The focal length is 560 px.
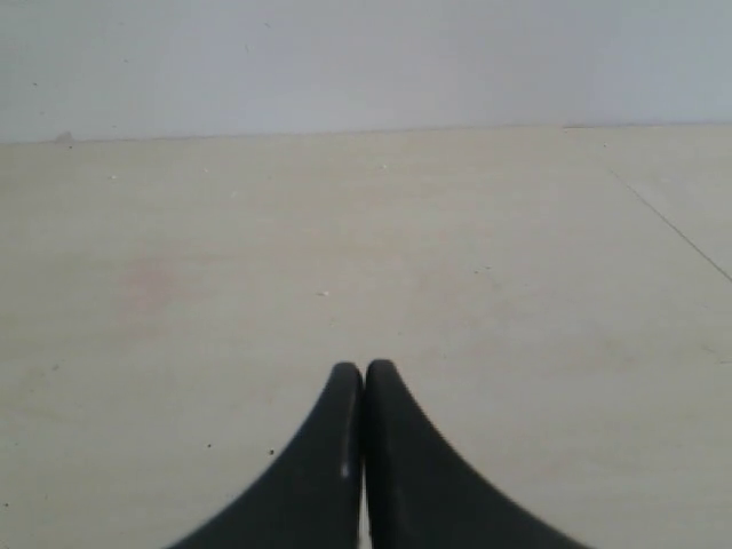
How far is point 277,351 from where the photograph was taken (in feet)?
1.245

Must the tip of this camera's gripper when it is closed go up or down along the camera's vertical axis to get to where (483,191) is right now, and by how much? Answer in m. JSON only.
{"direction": "up", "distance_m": 0.090}

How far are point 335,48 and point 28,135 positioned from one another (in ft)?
1.181

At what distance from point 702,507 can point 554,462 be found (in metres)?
0.075

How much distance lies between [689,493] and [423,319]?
0.186 metres

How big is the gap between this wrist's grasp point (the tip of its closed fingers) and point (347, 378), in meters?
0.016

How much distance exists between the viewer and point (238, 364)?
1.213 feet

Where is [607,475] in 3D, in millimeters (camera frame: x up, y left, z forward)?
(-123, -132, 309)

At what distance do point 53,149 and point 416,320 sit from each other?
47.1cm

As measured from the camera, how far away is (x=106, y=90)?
24.52 inches

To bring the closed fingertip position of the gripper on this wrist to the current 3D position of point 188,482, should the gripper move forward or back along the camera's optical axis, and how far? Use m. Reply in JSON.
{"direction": "forward", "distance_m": 0.179}

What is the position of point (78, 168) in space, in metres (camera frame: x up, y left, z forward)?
(0.084, 0.299, 0.595)

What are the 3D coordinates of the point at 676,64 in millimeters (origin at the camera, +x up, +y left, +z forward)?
(223, -377, 688)

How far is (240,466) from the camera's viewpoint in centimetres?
30.8

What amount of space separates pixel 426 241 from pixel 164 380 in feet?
0.802

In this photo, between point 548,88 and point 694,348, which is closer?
point 694,348

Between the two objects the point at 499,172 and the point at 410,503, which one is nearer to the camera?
the point at 410,503

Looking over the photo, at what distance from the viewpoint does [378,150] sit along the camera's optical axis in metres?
0.652

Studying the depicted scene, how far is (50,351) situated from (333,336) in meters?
0.186

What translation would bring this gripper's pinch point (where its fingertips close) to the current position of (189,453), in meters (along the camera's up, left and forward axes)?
(-0.081, 0.096, 0.193)

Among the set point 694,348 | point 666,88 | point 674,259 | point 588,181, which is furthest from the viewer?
point 666,88

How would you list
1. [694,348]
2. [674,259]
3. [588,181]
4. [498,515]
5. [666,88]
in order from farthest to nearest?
[666,88] → [588,181] → [674,259] → [694,348] → [498,515]

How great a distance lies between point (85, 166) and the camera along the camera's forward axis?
59.8 centimetres

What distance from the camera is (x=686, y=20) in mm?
654

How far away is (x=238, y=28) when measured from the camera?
1.959 ft

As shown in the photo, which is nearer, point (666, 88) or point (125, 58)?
point (125, 58)

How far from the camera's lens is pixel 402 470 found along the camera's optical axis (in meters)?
0.076
